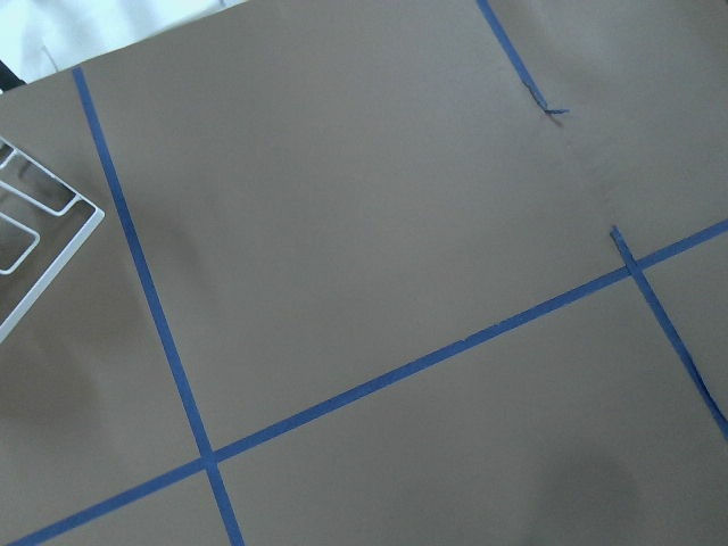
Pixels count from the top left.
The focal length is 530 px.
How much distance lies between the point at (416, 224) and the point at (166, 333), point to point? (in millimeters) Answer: About 240 mm
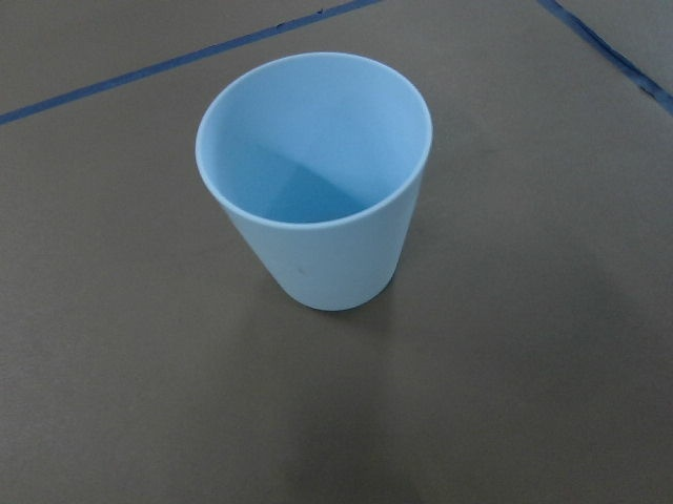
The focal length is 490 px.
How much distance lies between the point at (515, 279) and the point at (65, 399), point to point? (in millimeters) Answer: About 200 mm
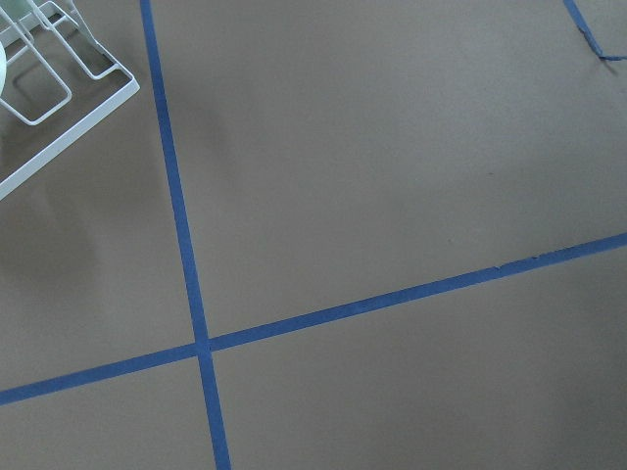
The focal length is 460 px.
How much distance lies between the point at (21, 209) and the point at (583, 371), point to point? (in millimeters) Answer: About 454 mm
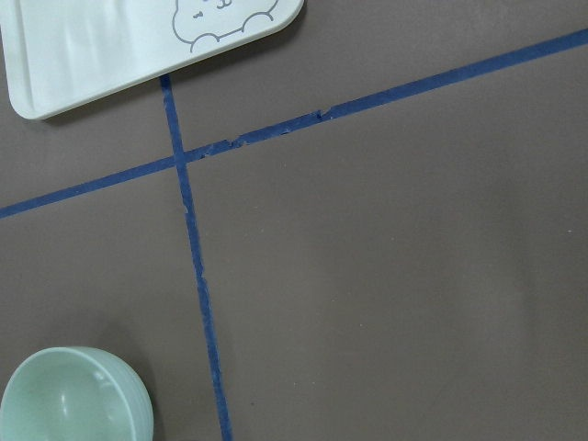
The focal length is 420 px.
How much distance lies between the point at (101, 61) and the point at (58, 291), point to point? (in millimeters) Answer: About 223 mm
